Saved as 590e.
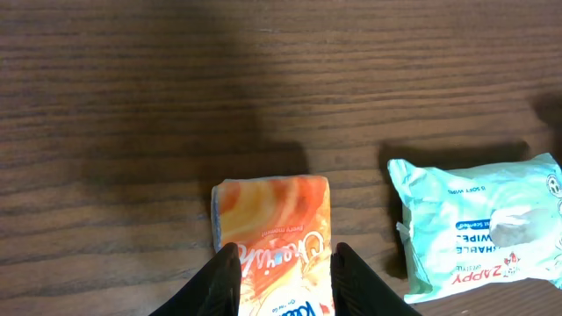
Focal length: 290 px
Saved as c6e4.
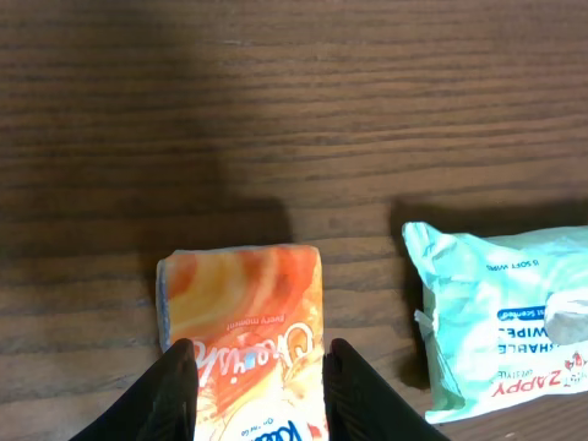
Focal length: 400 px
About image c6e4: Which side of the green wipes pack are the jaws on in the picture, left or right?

left

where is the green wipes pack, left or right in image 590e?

right

